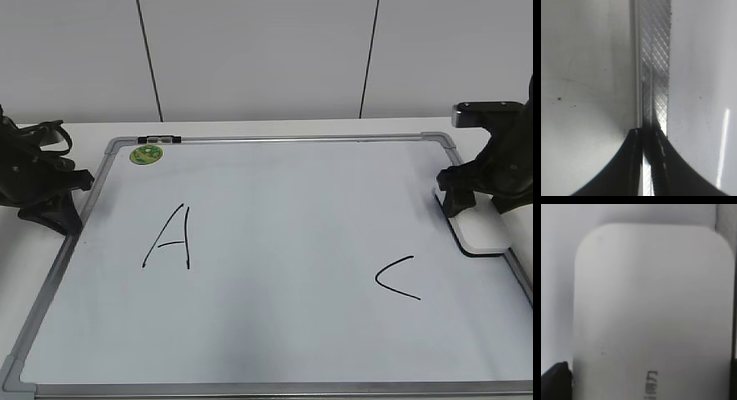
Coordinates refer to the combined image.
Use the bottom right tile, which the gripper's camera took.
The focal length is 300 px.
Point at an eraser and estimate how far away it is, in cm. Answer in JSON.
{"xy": [652, 323], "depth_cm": 10.8}
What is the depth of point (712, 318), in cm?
10.9
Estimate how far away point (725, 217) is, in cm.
14.5
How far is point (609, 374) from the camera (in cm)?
10.9
